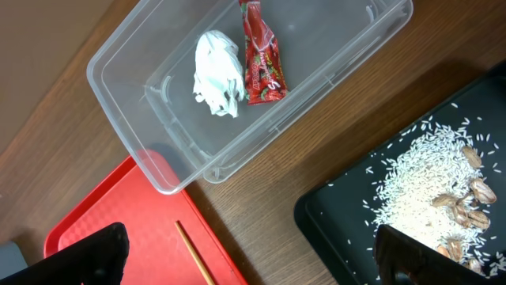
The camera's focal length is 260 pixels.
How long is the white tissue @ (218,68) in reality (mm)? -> 101 mm
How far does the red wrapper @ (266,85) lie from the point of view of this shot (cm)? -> 31.1 cm
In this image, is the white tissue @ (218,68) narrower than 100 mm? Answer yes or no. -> Yes
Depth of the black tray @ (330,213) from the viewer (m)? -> 0.305 m
